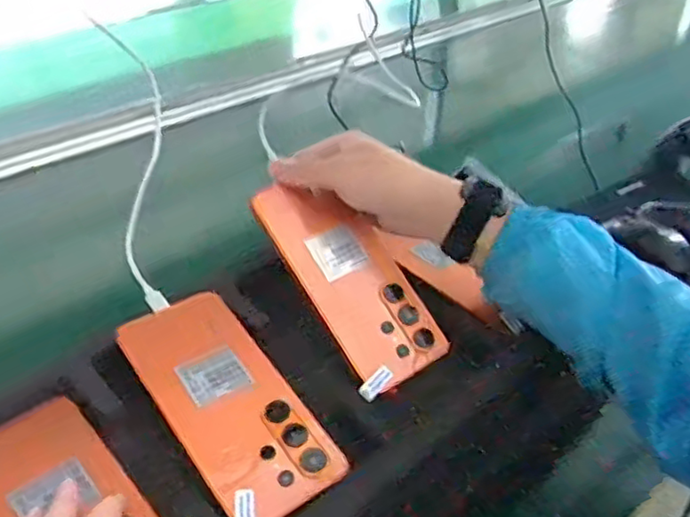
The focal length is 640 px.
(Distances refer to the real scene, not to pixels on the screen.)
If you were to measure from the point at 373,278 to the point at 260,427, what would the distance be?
13.9 centimetres

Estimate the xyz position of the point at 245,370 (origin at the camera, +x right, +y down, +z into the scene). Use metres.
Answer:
(-0.066, 0.074, 0.419)

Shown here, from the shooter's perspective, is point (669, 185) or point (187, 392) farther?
point (669, 185)

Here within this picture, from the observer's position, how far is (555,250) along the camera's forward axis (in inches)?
17.22

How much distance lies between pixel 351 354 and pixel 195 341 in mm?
107

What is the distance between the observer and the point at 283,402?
405mm

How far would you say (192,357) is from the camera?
42.2 cm

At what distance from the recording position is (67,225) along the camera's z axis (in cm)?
86.3

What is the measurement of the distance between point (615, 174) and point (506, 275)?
584 mm

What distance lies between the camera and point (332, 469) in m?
0.379

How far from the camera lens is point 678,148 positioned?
0.911 m

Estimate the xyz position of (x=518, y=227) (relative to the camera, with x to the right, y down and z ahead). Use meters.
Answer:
(0.121, -0.021, 0.444)

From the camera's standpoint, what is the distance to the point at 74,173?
33.41 inches

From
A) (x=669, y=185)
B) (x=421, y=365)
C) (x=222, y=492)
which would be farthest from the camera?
(x=669, y=185)

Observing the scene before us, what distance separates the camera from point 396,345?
45.1 cm

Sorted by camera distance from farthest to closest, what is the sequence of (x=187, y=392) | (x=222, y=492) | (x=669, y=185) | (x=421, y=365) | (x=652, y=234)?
(x=669, y=185)
(x=652, y=234)
(x=421, y=365)
(x=187, y=392)
(x=222, y=492)

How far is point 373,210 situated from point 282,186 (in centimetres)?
7.3

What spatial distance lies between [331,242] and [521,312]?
0.148 metres

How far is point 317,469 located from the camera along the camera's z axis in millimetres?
379

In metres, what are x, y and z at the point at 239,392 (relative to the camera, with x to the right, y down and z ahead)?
(-0.068, 0.086, 0.408)

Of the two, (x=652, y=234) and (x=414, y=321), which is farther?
(x=652, y=234)

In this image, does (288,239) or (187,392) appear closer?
(187,392)

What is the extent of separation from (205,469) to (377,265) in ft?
0.624
